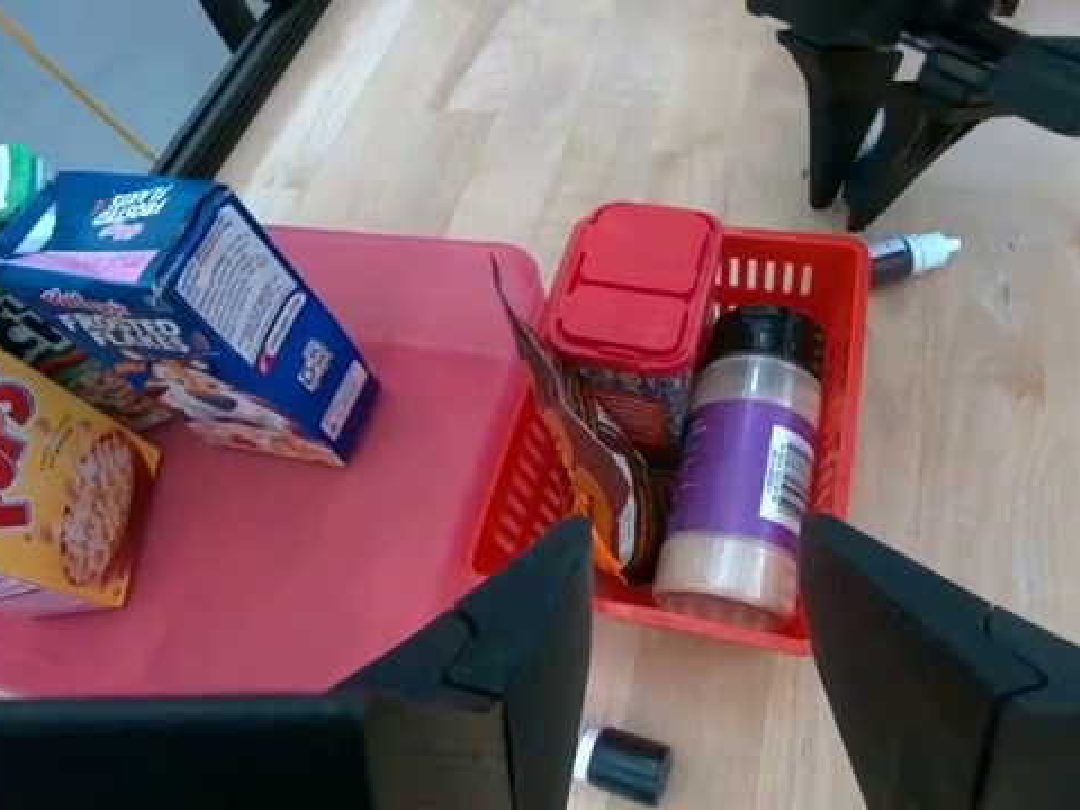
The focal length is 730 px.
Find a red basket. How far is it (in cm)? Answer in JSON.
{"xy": [799, 271], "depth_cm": 27.9}
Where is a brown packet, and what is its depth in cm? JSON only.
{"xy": [619, 493], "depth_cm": 18.8}
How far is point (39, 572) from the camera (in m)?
0.26
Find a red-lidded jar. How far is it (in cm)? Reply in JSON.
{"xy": [628, 307], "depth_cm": 23.1}
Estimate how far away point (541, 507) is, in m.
0.27
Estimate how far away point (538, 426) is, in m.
0.26
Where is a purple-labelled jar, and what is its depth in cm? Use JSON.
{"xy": [748, 448], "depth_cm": 24.2}
